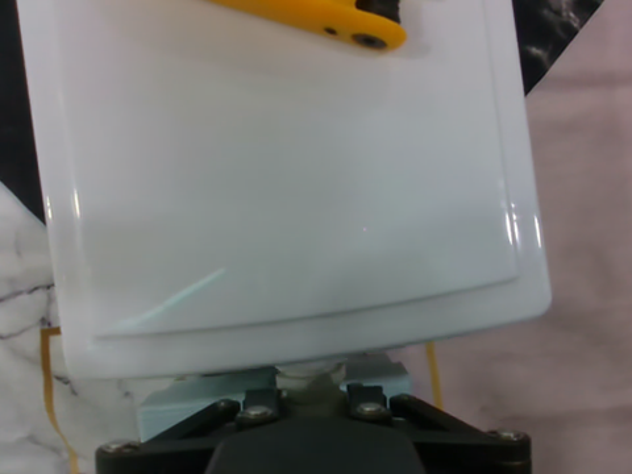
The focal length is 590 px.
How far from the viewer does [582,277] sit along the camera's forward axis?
1.305 ft

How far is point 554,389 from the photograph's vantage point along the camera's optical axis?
15.67 inches

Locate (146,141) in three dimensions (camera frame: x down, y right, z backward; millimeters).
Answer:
(-32, -56, -199)

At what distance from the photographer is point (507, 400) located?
39.8cm

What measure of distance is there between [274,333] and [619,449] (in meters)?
0.312

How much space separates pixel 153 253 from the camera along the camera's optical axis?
0.654 feet

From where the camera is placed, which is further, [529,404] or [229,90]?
[529,404]

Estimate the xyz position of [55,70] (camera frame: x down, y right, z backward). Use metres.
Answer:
(-0.055, -0.086, -0.198)

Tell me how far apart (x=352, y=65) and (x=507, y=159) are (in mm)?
61

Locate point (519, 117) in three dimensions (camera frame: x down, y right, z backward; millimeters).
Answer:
(-40, 69, -201)

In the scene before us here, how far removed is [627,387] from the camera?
39.8 centimetres

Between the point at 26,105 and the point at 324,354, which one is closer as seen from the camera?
the point at 324,354

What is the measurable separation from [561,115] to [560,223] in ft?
0.238

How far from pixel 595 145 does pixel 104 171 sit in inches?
12.91

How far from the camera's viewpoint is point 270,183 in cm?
19.9

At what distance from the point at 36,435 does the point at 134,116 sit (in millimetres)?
291

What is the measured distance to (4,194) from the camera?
398mm

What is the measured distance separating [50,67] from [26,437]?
29.4 centimetres

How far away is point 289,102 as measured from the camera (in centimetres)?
19.9

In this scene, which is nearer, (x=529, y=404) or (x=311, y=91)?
(x=311, y=91)

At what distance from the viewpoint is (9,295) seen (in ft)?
1.308
